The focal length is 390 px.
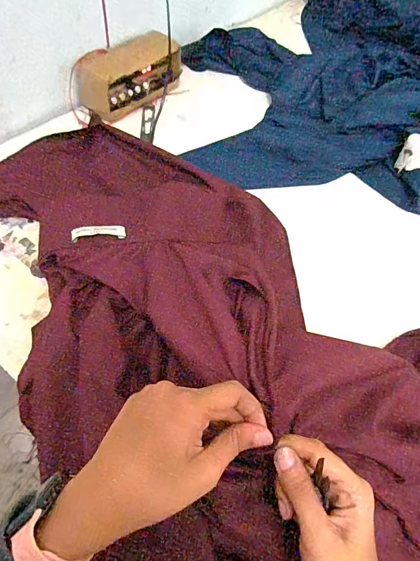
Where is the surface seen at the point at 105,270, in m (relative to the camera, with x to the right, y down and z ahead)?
(-0.119, -0.011, 0.440)

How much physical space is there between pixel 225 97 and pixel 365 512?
26.93 inches

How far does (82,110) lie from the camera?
0.666 m

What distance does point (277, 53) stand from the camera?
2.564 ft

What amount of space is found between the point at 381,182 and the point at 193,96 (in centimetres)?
36.6

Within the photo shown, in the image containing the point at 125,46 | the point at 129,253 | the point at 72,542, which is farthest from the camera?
the point at 125,46

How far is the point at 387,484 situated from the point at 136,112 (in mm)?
646

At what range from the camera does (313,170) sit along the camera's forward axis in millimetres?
641

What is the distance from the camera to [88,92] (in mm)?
638

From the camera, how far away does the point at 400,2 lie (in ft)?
2.907

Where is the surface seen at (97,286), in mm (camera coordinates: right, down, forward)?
(-125, 7, 428)

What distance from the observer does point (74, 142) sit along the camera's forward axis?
0.587m

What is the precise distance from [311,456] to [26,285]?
38.4cm

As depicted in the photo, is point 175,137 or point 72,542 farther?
point 175,137

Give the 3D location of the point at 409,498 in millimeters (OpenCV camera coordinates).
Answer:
(193, 210, 374)

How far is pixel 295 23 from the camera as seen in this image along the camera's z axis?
912 mm

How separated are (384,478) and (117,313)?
31.0 cm

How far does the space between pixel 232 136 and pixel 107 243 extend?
0.342 m

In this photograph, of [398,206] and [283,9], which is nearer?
[398,206]

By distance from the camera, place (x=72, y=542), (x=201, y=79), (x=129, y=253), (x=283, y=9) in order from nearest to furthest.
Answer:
(x=72, y=542) < (x=129, y=253) < (x=201, y=79) < (x=283, y=9)

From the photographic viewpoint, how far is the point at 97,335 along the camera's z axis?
0.393 m

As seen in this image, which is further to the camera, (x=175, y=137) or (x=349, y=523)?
(x=175, y=137)

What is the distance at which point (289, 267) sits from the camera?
0.525 metres
